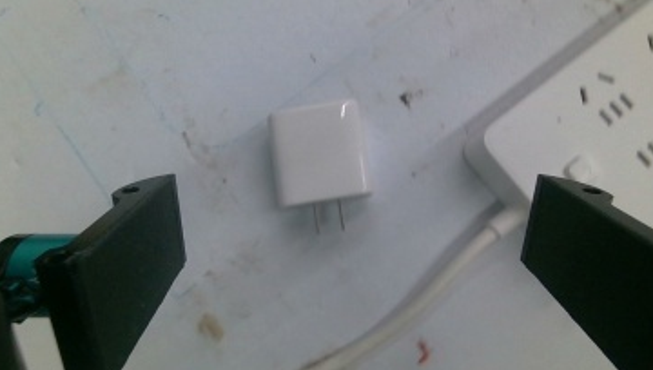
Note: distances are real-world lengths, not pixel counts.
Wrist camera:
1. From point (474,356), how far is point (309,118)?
0.148 m
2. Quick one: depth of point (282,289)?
0.211 m
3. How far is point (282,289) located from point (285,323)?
0.018 m
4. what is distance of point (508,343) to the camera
0.203 m
